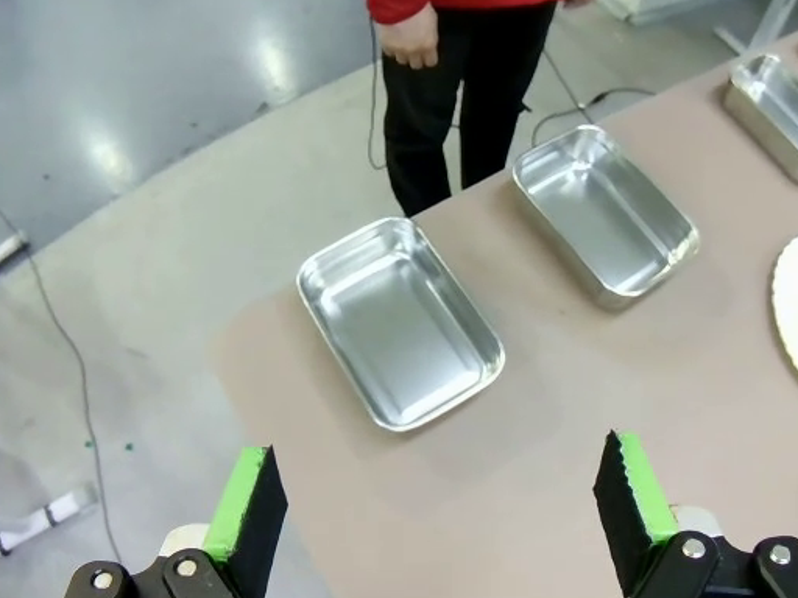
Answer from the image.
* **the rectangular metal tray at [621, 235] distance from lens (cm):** 57.3
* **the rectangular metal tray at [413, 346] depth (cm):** 53.6
